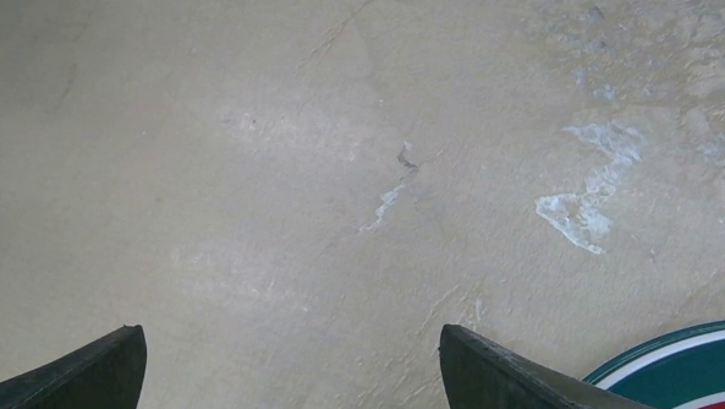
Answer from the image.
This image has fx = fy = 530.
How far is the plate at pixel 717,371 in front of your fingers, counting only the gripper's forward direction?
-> 6 millimetres
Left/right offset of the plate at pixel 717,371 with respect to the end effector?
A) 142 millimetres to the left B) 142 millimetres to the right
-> B) 142 millimetres to the right
